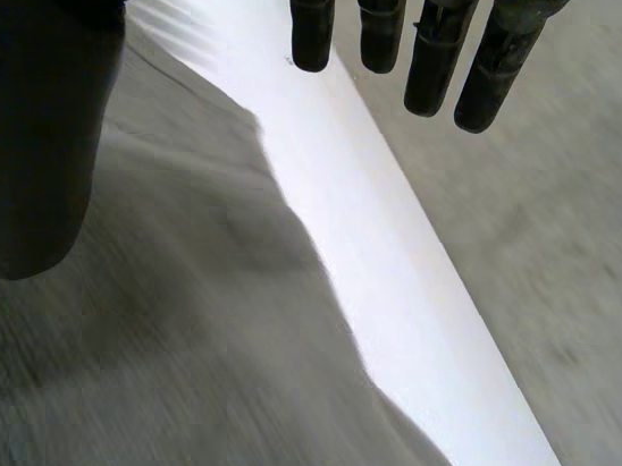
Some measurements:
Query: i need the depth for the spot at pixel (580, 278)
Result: 57.7cm
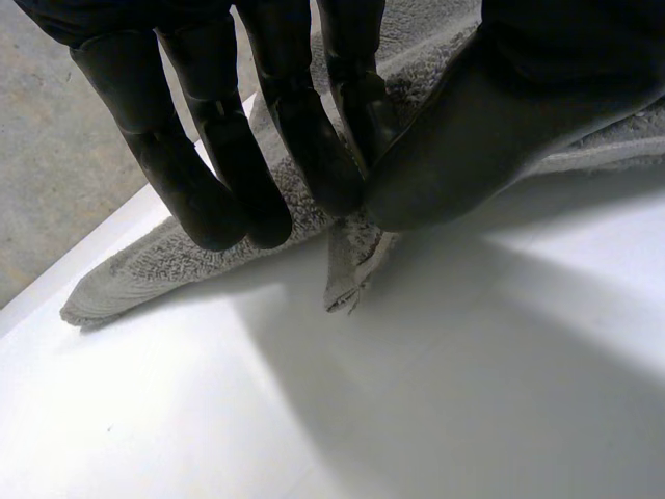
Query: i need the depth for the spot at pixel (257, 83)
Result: 59.2cm
